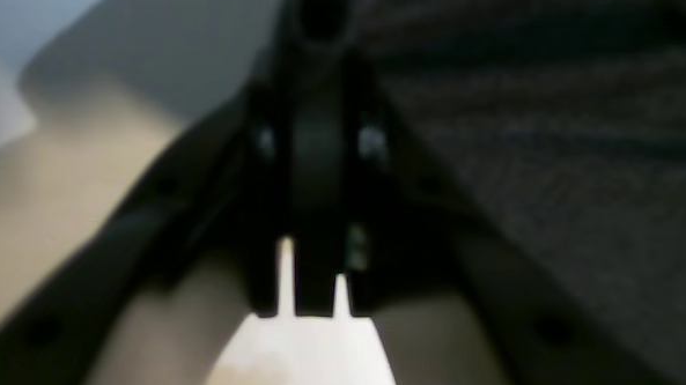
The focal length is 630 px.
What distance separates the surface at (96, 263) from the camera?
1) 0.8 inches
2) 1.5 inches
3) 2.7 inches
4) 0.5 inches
3) 2.7 inches
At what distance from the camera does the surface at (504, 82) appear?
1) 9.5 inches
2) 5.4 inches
2) 5.4 inches
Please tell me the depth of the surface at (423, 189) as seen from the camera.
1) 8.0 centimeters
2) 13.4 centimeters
1) 8.0 centimeters
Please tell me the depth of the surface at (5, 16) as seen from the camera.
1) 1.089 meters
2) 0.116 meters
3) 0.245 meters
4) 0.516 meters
2) 0.116 meters
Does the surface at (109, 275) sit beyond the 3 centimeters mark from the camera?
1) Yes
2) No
1) Yes
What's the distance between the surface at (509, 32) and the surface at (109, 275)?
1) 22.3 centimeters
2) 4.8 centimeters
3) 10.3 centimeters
3) 10.3 centimeters
